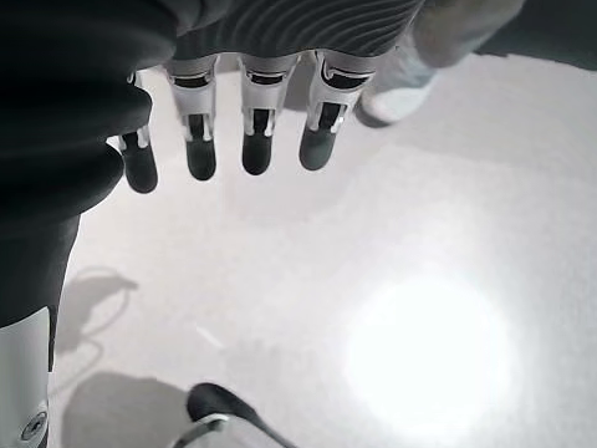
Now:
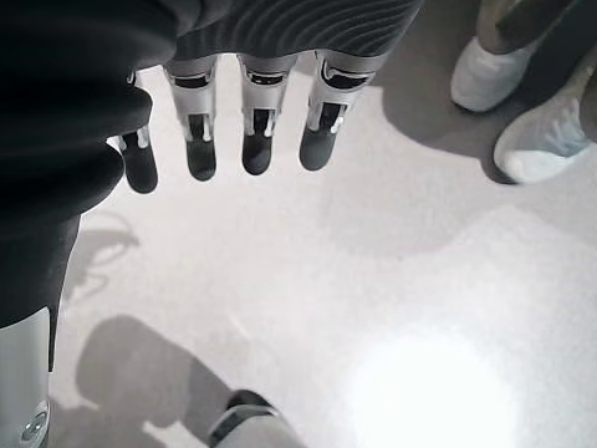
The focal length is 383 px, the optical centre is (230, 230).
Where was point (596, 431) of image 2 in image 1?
[526, 313]
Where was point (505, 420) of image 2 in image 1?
[444, 329]
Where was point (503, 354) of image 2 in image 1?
[425, 270]
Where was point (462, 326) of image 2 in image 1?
[383, 257]
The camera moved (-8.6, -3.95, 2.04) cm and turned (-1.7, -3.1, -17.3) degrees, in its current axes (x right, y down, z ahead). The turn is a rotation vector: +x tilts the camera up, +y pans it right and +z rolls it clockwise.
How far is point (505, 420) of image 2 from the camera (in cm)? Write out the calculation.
Same point in image 1: (444, 329)
Lens distortion: small
Corrected for the turn = (444, 329) rotated by (1.7, 3.1, 17.3) degrees = (431, 383)
Disparity in x = 431 - 505 = -74 px
Pixels from centre = 431 - 230 = 201 px
Depth = (focal length × move right - pixels from centre × move ahead) / disparity = (383 × (-8.6) - 201 × 2.04) / (-74) = (-3293.8 - 410.04) / (-74) = -3703.84 / (-74) = 50.1 cm
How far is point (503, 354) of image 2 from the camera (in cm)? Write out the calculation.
Same point in image 1: (425, 270)
Lens distortion: small
Corrected for the turn = (425, 270) rotated by (1.7, 3.1, 17.3) degrees = (431, 320)
Disparity in x = 431 - 503 = -72 px
Pixels from centre = 431 - 230 = 201 px
Depth = (focal length × move right - pixels from centre × move ahead) / disparity = (383 × (-8.6) - 201 × 2.04) / (-72) = (-3293.8 - 410.04) / (-72) = -3703.84 / (-72) = 51.4 cm
